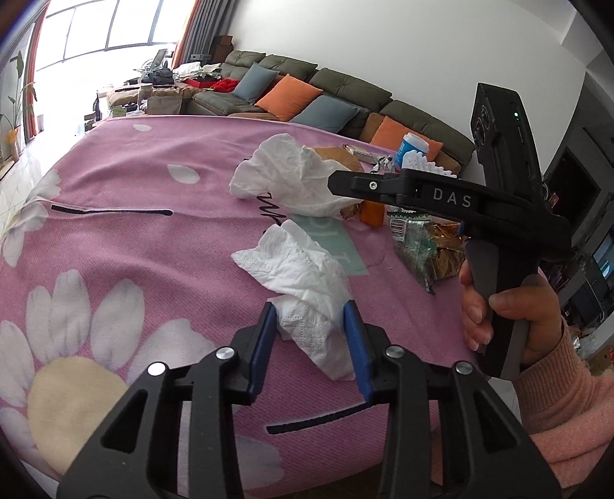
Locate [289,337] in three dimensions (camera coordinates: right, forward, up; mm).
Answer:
(-11, 117, -47)

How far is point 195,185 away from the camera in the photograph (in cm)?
18.3

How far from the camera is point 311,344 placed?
4.14 inches

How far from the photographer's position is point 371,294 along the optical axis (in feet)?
0.537

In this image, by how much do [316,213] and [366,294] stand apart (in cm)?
7.9

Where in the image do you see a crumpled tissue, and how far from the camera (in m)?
[307,291], 0.110 m

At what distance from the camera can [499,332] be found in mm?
120

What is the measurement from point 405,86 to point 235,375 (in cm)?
195.2

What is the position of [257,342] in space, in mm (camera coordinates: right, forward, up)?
(-20, 83, -36)

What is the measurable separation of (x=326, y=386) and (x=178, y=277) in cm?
10.0

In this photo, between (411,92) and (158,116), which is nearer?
(158,116)

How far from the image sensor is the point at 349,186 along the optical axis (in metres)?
0.151

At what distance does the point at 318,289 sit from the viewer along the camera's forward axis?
0.363 feet

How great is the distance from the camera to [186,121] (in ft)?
0.911

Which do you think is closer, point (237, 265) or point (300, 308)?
point (300, 308)

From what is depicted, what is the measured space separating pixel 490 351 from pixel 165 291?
0.220 m

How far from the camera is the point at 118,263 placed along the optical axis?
10.4 centimetres

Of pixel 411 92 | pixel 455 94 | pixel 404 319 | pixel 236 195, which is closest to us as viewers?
pixel 404 319
